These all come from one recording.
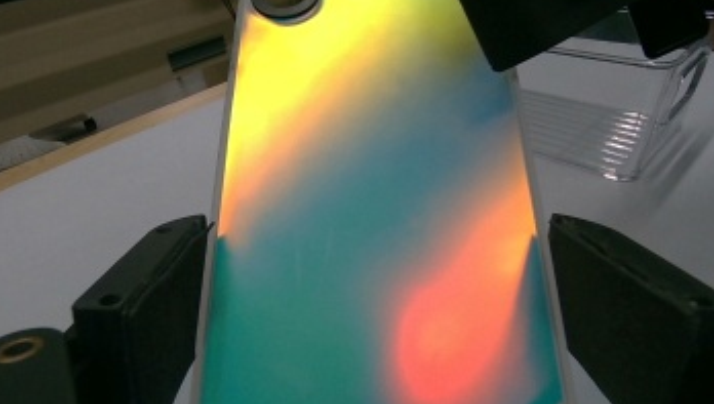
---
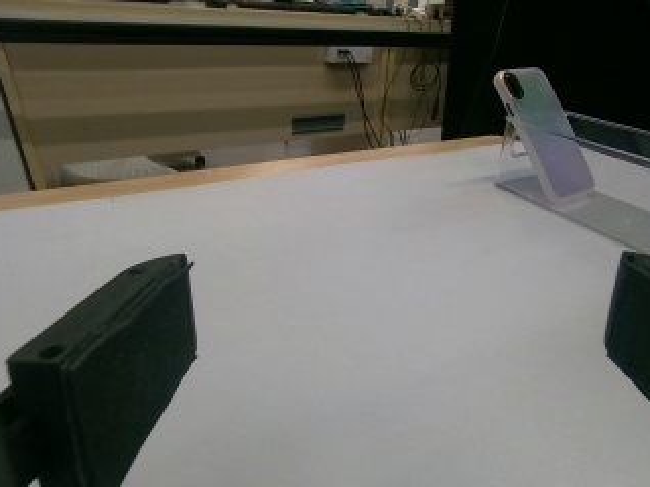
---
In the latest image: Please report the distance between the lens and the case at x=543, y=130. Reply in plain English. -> 0.418 meters or so.
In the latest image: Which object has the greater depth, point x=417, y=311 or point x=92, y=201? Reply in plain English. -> My answer is point x=92, y=201.
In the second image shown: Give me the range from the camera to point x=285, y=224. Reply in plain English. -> I'd say 0.366 meters.
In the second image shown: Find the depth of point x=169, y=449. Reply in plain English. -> Looks like 0.182 meters.
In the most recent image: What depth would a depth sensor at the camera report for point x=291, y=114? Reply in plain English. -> Depth: 1.516 meters.
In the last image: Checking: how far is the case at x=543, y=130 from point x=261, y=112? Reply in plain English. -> That's roughly 1.174 meters.
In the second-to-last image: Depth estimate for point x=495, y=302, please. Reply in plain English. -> 0.085 meters or so.
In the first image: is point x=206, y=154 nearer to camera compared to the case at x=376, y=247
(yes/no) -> no
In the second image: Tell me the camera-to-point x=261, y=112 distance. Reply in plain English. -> 1.466 meters, roughly.
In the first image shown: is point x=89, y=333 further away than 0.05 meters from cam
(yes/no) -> yes
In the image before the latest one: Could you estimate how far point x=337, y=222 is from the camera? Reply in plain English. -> 0.090 meters.
